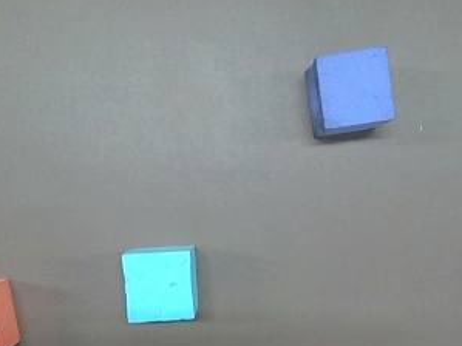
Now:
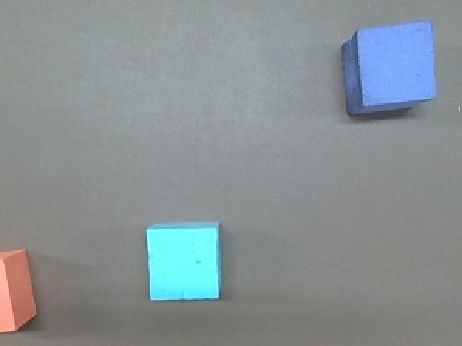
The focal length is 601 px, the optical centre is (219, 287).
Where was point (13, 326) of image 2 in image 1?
out of view
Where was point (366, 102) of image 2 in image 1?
[328, 125]
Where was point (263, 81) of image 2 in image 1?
[231, 108]
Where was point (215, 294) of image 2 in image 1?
[191, 315]
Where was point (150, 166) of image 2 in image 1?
[125, 193]
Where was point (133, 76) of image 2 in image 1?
[106, 108]
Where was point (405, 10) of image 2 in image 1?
[364, 36]
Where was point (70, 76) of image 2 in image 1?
[45, 110]
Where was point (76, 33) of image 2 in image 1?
[50, 69]
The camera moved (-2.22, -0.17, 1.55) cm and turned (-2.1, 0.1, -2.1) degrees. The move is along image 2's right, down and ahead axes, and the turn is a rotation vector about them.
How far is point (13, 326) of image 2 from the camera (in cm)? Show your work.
In image 1: out of view, so can't triangulate
Depth by eye ≈ 50.4 cm
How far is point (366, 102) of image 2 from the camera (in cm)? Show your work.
In image 1: (328, 125)
Lens distortion: small
With the camera's turn undone = (328, 125) rotated by (2.1, -0.1, 2.1) degrees = (334, 105)
Shift in x = 334 − 366 = -32 px
Pixels from centre = 334 − 219 = 115 px
Depth = (focal length × move right − pixels from centre × move ahead) / shift = (601 × (-2.22) − 115 × 1.55) / (-32) = (-1334.22 − 178.25) / (-32) = -1512.47 / (-32) = 47.3 cm
